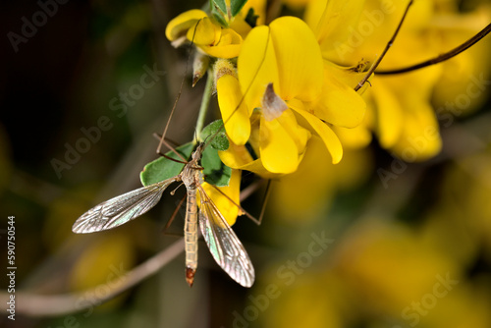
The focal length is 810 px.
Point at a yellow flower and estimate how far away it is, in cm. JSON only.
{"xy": [284, 99], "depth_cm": 11.4}
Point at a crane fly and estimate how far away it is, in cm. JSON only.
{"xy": [207, 222], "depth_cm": 12.7}
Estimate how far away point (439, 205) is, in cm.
19.0
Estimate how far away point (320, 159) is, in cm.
18.3
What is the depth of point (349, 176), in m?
0.18
